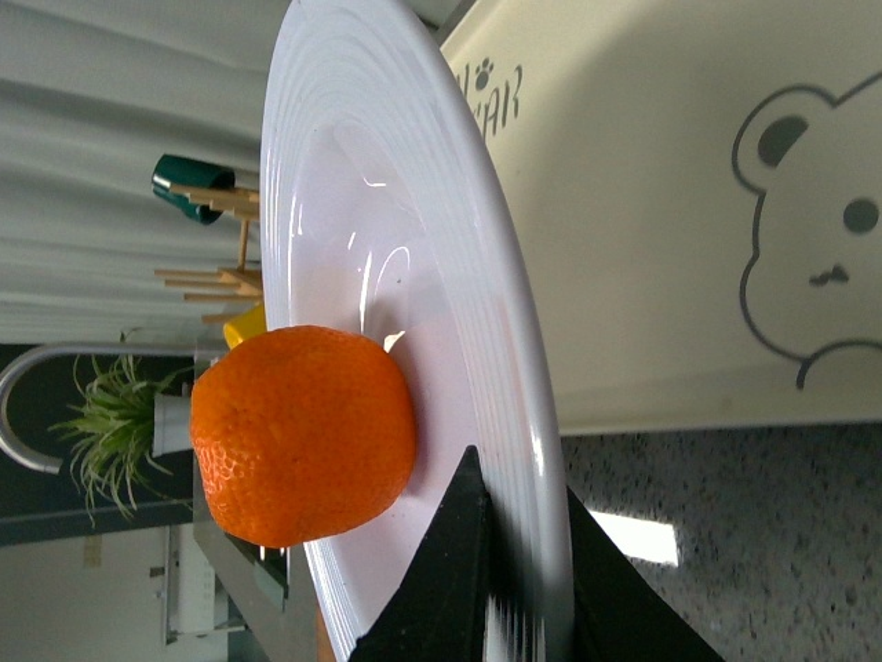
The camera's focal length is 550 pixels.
Say the depth of the orange.
A) 282 millimetres B) 150 millimetres
B
What's the camera depth reading for the plate near (x=390, y=242)?
A) 595 millimetres B) 171 millimetres C) 319 millimetres
B
Ignore everything else; how wide is the orange?
A) 43 millimetres B) 63 millimetres
B
